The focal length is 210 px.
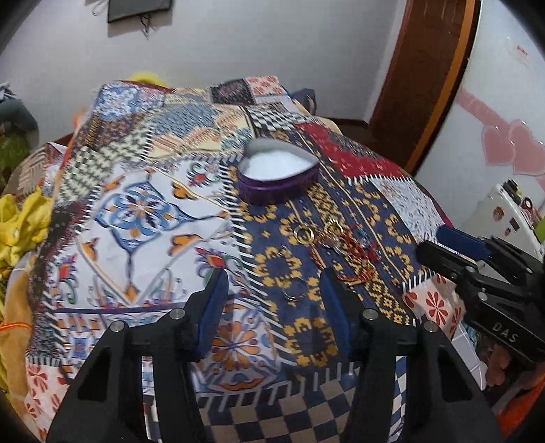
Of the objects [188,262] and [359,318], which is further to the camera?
[188,262]

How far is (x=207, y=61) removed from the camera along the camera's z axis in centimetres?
103.6

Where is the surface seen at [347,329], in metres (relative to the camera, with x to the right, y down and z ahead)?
(0.029, 0.041, 0.071)

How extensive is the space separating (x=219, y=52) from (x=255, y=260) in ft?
4.678

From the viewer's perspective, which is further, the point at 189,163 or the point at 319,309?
the point at 189,163

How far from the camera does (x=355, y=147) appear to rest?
0.341m

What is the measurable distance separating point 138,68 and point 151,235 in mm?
1381

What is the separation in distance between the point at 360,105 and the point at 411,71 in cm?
67.5

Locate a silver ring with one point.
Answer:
[295,291]

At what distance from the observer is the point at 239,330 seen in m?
0.123

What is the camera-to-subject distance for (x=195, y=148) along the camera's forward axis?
0.915ft

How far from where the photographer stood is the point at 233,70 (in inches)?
45.56

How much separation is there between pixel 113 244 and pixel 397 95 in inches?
86.06

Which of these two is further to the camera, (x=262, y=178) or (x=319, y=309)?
(x=262, y=178)

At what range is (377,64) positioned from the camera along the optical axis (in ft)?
4.738

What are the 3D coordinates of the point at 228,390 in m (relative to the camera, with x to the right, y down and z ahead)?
(-0.026, 0.098, 0.093)

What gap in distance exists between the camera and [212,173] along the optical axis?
10.42 inches

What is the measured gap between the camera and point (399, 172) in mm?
330
